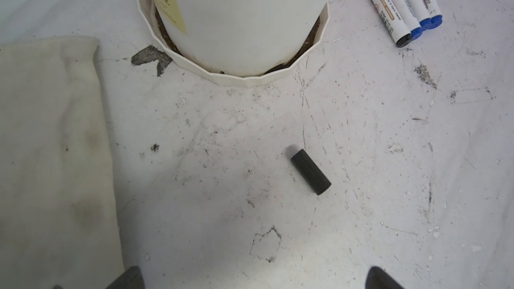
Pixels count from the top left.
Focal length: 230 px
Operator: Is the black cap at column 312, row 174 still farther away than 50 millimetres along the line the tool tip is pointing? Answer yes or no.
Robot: yes
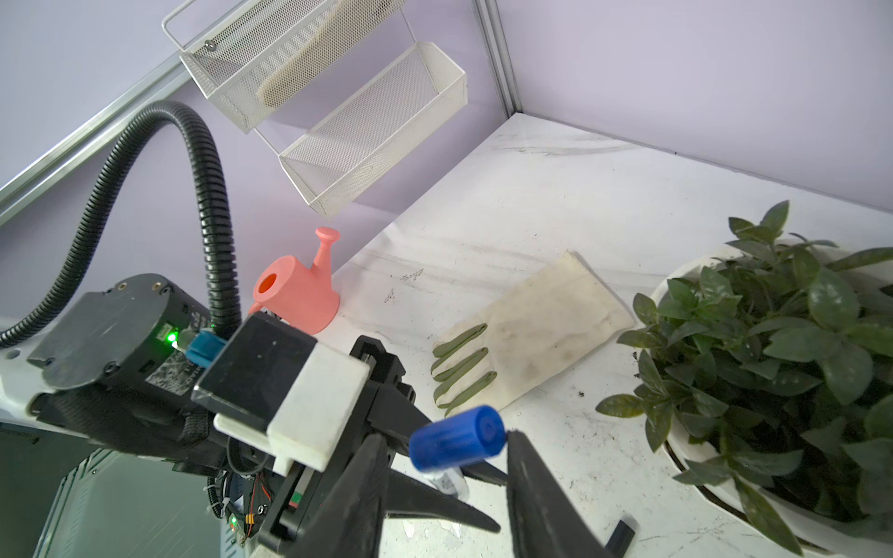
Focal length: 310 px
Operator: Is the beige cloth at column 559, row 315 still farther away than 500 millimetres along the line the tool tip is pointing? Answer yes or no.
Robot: no
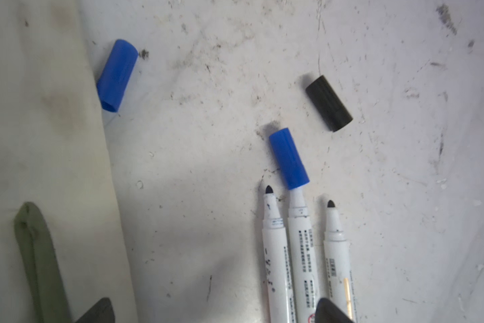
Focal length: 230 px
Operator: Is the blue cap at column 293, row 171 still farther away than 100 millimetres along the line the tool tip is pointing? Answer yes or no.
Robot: no
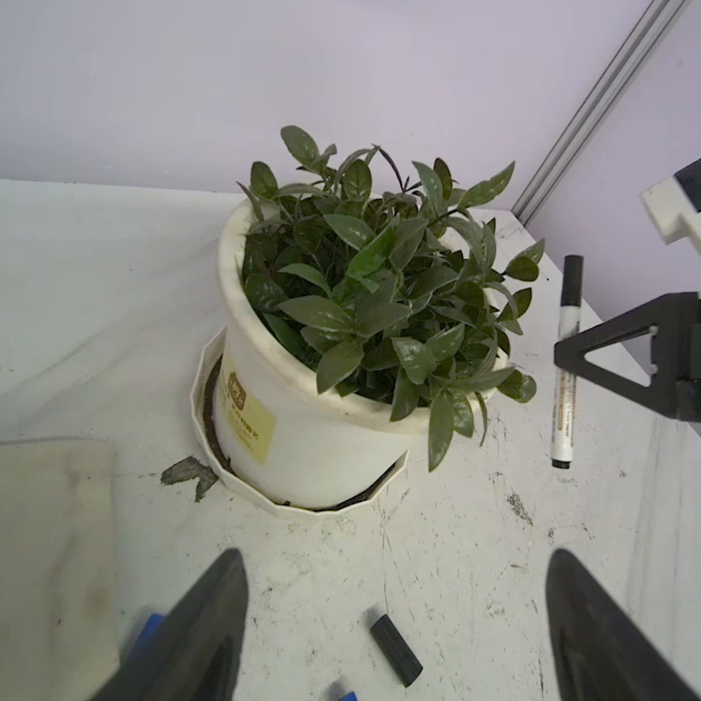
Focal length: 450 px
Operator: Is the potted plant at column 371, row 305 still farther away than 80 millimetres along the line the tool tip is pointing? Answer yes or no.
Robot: yes
